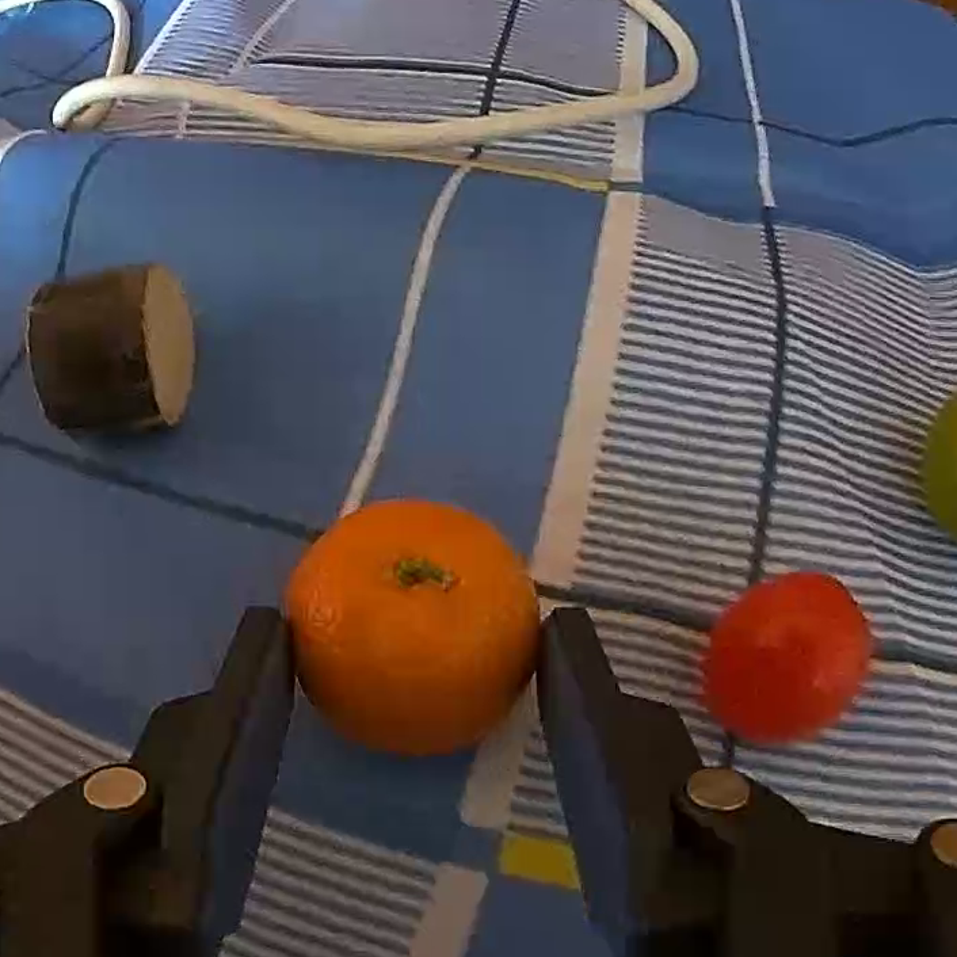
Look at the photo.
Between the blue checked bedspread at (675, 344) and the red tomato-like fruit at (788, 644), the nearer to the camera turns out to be the red tomato-like fruit.
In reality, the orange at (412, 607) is 0.034 metres wide.
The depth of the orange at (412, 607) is 0.107 metres.
